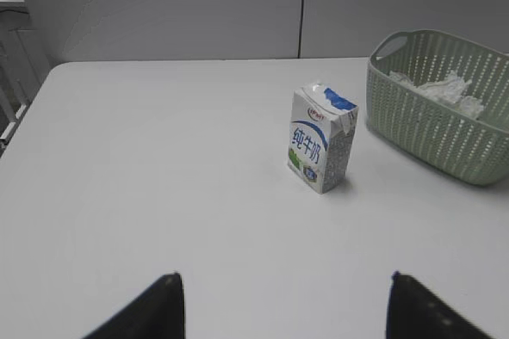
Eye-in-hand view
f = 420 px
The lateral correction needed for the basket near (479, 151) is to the right.
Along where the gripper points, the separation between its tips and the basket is 0.346 metres.
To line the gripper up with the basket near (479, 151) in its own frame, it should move 0.212 metres to the right and 0.044 metres down.
